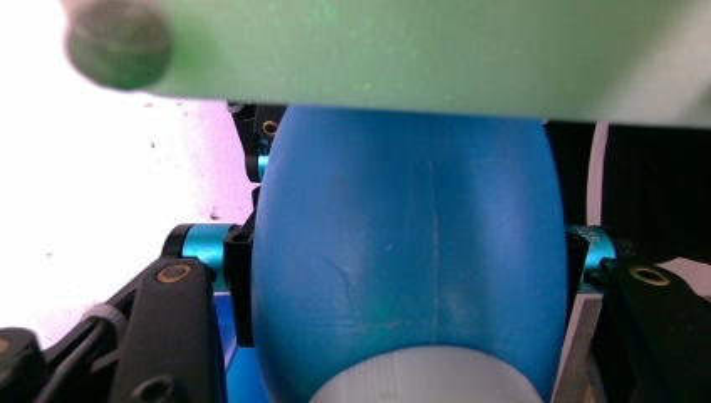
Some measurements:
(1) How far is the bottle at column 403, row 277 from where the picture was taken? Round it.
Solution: around 0.06 metres
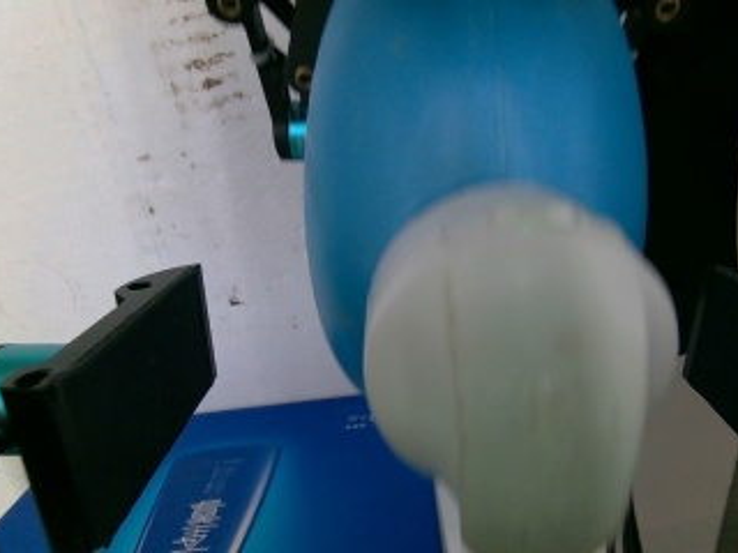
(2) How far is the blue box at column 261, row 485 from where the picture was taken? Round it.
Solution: around 0.29 metres
